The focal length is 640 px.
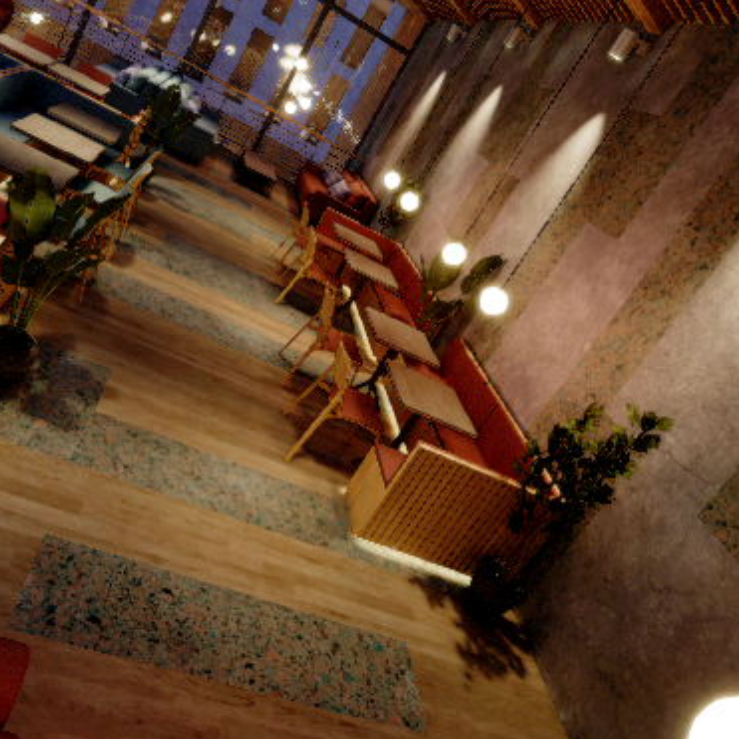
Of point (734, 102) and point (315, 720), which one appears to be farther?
point (734, 102)

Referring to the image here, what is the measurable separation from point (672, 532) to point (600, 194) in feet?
9.53

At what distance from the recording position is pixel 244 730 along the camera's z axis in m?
2.82

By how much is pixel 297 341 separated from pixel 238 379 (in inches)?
52.0

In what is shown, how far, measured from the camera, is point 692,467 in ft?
12.3

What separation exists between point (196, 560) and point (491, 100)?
7.06 meters

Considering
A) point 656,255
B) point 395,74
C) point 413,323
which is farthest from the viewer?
point 395,74

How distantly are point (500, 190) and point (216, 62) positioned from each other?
81.0ft

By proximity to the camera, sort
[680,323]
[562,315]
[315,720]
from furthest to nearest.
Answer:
1. [562,315]
2. [680,323]
3. [315,720]

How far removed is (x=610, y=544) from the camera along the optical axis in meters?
4.07

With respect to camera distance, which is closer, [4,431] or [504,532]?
[4,431]

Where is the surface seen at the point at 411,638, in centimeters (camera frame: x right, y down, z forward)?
(23, 147, 382)

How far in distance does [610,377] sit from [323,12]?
10.7 metres

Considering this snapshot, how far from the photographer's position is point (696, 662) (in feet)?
11.1

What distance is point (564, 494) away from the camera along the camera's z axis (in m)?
4.01

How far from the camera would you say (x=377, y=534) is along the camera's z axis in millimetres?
4244

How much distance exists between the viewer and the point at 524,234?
20.3ft

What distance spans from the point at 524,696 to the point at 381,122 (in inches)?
440

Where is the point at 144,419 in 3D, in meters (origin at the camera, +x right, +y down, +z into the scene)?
(-1.43, 0.29, 4.05)

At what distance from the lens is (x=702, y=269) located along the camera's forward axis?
4.15 meters

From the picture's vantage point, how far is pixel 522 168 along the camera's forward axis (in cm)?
671

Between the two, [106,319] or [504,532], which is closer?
[504,532]

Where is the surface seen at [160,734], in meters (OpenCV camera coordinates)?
(-0.81, 1.37, 2.62)
